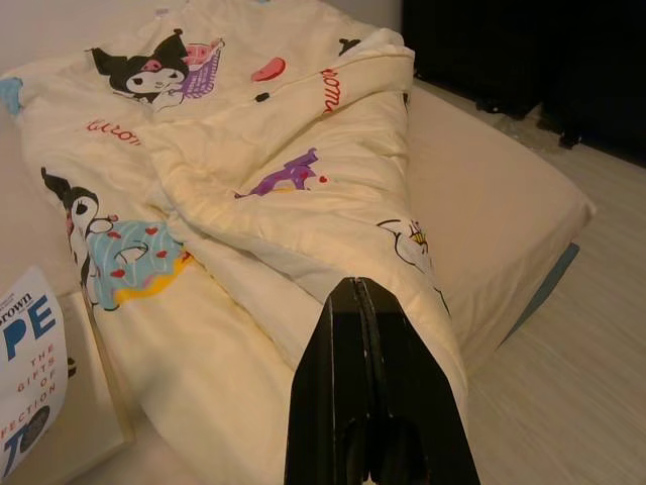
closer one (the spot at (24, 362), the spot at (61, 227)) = spot at (24, 362)
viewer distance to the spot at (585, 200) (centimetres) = 58.2
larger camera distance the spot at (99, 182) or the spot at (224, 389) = spot at (99, 182)
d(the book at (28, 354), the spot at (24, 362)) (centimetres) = 0.8
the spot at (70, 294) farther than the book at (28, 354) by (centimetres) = 8.5
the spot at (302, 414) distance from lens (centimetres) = 7.0
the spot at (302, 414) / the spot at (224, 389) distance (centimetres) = 32.1
